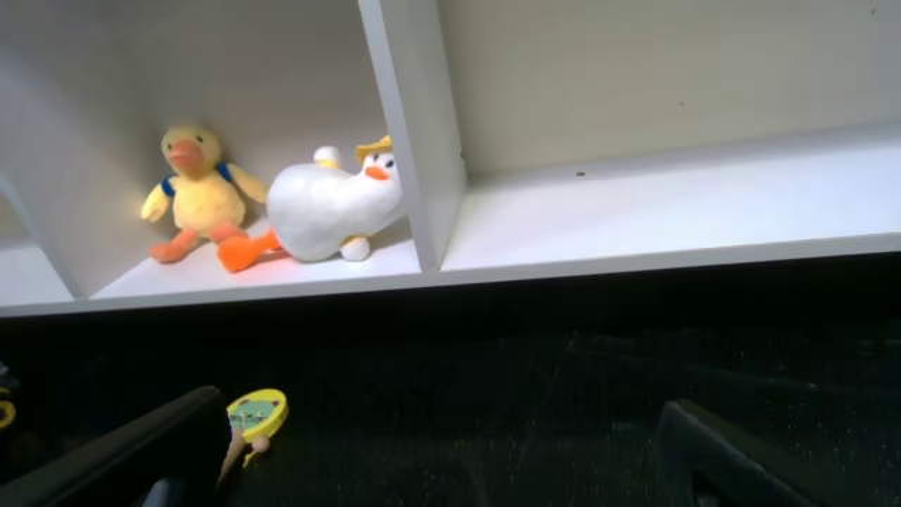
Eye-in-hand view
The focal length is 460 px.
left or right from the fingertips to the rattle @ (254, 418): left
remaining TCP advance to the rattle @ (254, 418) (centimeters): 16.2
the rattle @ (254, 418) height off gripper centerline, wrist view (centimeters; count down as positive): +18.7
